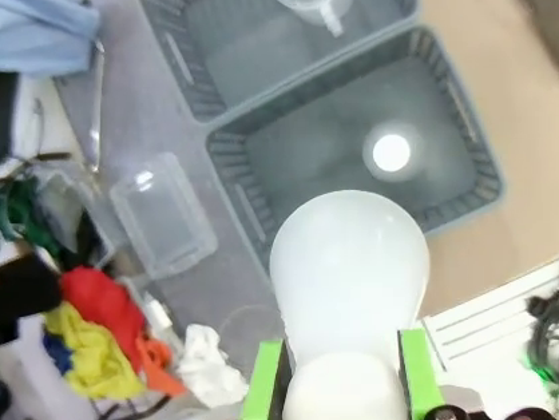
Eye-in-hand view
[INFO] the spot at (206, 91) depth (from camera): 25.6 inches
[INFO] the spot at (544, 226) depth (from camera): 24.1 inches
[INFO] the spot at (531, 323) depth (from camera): 29.4 inches
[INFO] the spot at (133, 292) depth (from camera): 64.9 inches
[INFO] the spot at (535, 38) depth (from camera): 22.7 inches
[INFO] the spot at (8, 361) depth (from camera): 81.4 inches
